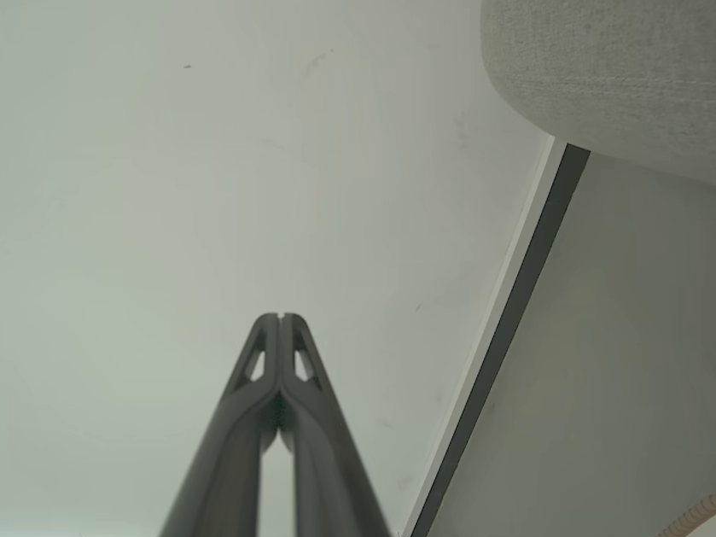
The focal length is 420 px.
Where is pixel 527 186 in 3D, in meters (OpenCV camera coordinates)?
(0.260, -0.127, 0.711)

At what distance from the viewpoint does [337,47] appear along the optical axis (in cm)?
56.2

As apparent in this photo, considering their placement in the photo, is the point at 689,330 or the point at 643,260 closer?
the point at 689,330

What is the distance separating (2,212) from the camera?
1.753 feet

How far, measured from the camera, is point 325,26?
548 millimetres

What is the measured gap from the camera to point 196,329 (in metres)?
0.684

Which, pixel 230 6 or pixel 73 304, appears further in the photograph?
pixel 73 304

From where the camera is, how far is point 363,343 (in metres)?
0.771

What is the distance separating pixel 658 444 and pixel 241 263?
60.6 cm

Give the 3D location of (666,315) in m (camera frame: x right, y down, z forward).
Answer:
(0.371, 0.058, 0.559)

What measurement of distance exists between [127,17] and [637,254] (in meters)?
0.720

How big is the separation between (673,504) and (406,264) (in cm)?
45.6

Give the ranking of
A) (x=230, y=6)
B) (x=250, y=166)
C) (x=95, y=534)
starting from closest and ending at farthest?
(x=230, y=6)
(x=250, y=166)
(x=95, y=534)

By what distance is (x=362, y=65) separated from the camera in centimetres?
57.8

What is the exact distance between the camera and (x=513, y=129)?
0.666 meters

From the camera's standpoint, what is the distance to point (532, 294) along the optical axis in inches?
31.34

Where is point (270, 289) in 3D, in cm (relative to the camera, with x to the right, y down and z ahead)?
(-14.7, 3.5, 68.5)

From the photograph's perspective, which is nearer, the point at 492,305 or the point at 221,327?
the point at 221,327

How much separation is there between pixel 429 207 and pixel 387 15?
26.9 cm

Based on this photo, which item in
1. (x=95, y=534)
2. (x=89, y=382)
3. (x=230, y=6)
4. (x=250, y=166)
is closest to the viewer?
(x=230, y=6)

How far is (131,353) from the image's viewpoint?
676mm

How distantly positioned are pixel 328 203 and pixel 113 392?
52.9 cm

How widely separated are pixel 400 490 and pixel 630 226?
725 millimetres
